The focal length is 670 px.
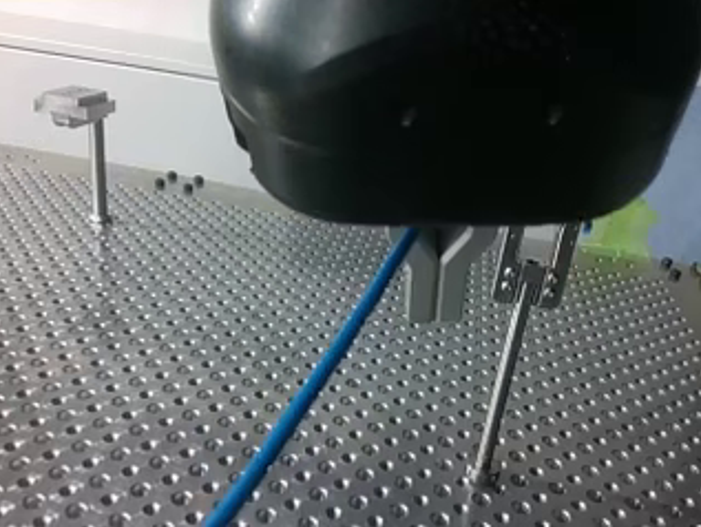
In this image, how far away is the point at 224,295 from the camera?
1.651 feet

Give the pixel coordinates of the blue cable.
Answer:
(315, 379)

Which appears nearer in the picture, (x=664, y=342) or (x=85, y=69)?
(x=664, y=342)

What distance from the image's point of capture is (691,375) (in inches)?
18.62

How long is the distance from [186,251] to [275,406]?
224 mm

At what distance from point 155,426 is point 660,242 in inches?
28.90

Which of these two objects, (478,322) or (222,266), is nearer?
(478,322)

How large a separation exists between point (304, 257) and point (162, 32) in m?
0.99

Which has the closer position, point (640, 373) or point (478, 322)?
point (640, 373)

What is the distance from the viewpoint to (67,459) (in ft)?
1.08

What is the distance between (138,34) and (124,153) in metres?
0.27

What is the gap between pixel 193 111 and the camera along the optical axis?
3.944ft

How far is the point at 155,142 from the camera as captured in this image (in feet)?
4.06

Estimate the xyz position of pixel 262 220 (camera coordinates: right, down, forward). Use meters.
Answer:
(-0.085, -0.041, 0.654)

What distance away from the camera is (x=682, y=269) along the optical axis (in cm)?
67.5

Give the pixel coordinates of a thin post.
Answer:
(500, 379)

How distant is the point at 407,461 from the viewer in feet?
1.18

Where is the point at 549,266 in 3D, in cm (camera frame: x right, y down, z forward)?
(8.9, 0.1, 29.8)

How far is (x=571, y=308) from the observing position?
55.2cm
